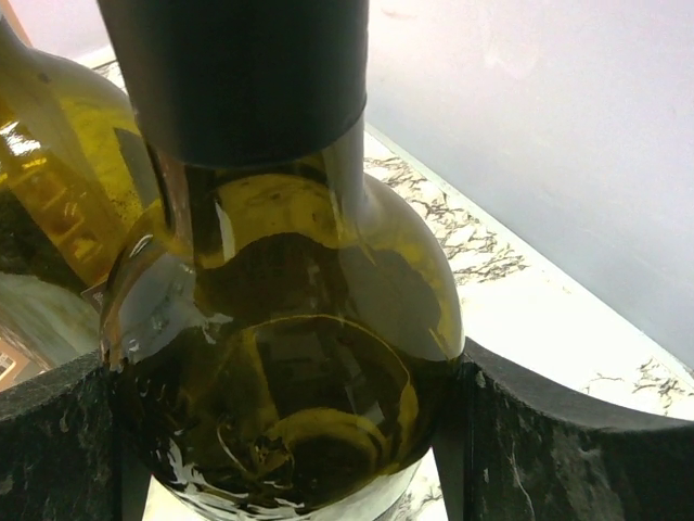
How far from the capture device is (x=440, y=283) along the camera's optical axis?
0.103m

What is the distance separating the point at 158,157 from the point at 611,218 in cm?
32.7

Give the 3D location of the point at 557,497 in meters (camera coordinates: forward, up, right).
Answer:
(0.068, -0.033, 0.030)

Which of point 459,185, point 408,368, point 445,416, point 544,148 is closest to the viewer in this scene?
point 408,368

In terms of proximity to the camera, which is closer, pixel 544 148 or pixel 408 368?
pixel 408 368

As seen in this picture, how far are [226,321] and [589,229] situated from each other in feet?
1.067

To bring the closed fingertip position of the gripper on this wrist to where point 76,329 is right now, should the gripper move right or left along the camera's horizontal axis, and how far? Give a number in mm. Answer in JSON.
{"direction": "left", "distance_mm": 64}

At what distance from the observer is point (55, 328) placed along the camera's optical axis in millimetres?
131

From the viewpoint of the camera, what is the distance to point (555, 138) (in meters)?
0.327

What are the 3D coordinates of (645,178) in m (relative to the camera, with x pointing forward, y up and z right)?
(0.292, 0.049, 0.178)

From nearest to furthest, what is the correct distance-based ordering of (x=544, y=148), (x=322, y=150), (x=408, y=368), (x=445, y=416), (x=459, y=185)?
(x=322, y=150), (x=408, y=368), (x=445, y=416), (x=544, y=148), (x=459, y=185)

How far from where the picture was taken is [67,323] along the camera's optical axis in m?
0.130

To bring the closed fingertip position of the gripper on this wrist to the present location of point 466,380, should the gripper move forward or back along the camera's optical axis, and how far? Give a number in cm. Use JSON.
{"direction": "back", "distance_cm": 4.5}

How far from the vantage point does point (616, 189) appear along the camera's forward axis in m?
0.311

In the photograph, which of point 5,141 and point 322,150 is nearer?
point 322,150

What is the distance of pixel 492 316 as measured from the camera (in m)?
0.310

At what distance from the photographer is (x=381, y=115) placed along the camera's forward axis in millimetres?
456

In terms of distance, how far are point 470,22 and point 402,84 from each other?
0.092m

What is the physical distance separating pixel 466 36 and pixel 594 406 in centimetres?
32.1

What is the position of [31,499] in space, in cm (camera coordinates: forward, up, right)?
(6.7, -3.6, -4.8)

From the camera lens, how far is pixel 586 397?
0.084 metres

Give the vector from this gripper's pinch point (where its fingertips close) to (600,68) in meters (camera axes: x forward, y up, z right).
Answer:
(0.132, 0.130, 0.162)

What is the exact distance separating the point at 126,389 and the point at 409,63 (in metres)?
0.374

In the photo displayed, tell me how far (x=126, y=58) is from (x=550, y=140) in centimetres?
32.3

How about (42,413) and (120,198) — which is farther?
(120,198)

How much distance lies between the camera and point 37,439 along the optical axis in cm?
6.9

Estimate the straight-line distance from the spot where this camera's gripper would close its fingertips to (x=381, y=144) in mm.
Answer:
291
